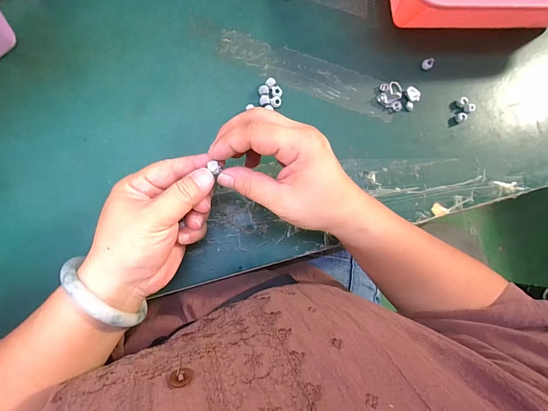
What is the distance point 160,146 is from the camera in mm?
293

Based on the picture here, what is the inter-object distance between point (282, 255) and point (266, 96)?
6.33 inches

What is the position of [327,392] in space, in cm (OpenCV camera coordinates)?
(2.9, 10.1, 16.1)

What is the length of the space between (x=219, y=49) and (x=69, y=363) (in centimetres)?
29.9

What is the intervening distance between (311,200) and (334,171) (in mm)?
26

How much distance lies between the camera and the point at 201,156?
227 millimetres

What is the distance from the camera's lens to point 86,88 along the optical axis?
0.289 m

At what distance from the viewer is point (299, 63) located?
12.57 inches

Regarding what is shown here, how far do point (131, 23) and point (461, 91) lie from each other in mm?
361

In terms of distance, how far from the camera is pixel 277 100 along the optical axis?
30.5 centimetres

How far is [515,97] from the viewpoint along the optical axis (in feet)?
1.140

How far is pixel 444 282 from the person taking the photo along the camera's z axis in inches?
9.78

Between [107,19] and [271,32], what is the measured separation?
0.163 metres

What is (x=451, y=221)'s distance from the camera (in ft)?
3.698

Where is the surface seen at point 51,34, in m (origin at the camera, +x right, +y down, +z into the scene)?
(-0.216, -0.166, 0.291)

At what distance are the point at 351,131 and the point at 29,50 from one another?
32.5 centimetres

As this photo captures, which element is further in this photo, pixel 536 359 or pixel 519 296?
pixel 519 296

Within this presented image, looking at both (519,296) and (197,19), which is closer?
(519,296)

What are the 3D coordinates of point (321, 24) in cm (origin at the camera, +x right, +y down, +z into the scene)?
(5.1, -19.7, 32.6)

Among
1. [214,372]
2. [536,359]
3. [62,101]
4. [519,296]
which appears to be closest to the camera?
[214,372]

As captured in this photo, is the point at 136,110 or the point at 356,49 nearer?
the point at 136,110

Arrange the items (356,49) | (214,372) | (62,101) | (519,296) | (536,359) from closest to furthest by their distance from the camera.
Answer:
1. (214,372)
2. (536,359)
3. (519,296)
4. (62,101)
5. (356,49)

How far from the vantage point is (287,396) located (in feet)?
0.530
